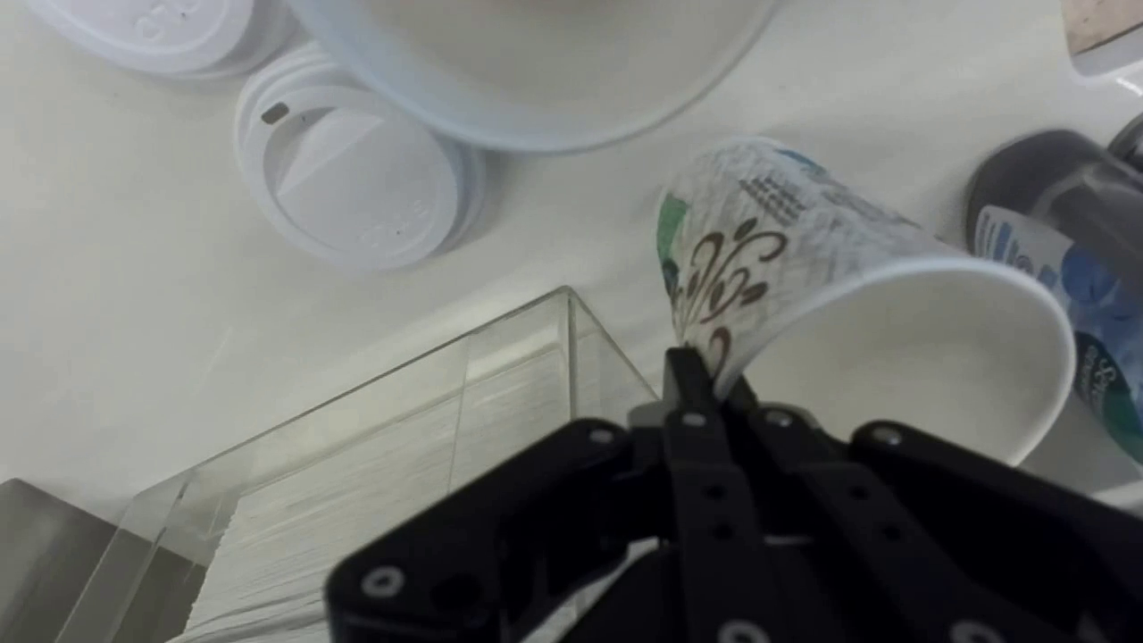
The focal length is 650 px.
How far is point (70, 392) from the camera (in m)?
0.33
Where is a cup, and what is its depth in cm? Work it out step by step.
Location: (875, 327)
Endpoints: (659, 221), (1048, 429)
Apparent size = √((1048 − 659)² + (429 − 221)²) = 441 px
Real size ≈ 12.1 cm
Depth = focal length × real size / apparent size = 650 × 12.1 / 441 = 17.8 cm
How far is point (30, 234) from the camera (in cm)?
26.5
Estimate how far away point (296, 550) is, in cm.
30.9
